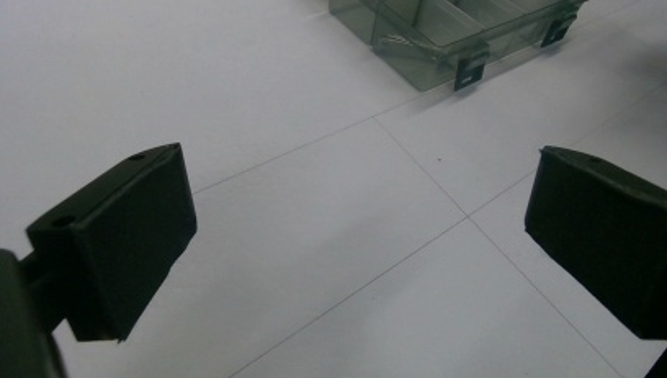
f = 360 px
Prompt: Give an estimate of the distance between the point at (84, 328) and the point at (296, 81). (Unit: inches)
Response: about 8.8 in

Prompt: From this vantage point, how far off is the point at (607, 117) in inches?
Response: about 10.9 in

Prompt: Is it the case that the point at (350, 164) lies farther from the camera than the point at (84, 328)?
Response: yes

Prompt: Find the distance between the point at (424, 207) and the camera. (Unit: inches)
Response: about 8.3 in

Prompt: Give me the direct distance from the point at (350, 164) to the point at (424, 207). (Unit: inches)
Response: about 2.0 in

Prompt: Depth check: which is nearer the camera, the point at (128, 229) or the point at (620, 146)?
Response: the point at (128, 229)

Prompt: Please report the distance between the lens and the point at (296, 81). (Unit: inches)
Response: about 10.3 in

